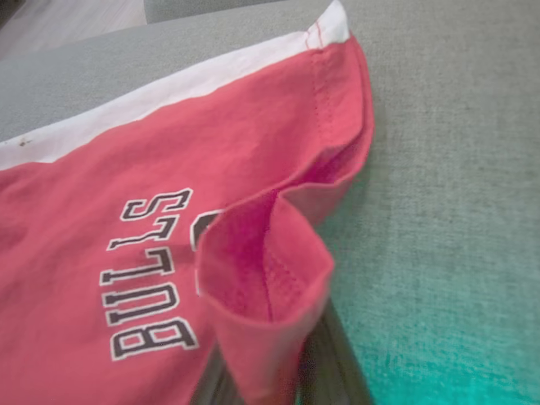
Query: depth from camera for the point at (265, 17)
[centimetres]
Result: 18.1 centimetres
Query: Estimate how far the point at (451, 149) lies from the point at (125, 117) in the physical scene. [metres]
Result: 0.142 metres
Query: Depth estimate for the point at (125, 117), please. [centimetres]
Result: 13.9 centimetres
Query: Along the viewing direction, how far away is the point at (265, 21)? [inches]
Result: 7.0 inches
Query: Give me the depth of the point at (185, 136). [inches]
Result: 4.4 inches
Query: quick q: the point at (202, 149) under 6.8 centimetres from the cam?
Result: No
